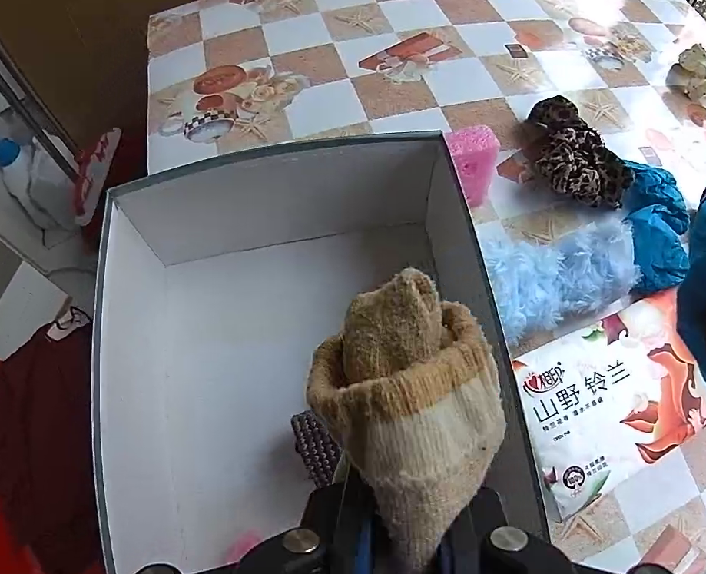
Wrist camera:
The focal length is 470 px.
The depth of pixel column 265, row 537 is twenty-six centimetres.
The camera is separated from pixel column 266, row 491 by twenty-seven centimetres.
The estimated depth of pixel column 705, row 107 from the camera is forty-one centimetres.
